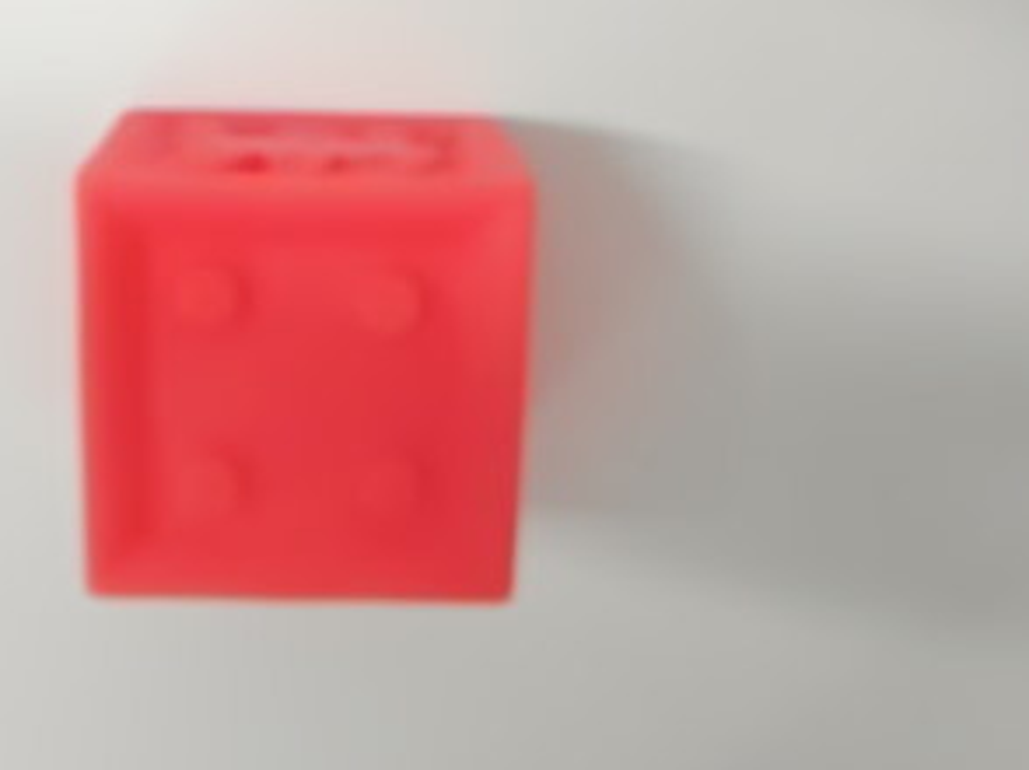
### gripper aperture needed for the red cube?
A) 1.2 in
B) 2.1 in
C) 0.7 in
B) 2.1 in

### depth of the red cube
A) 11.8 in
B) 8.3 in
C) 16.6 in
B) 8.3 in

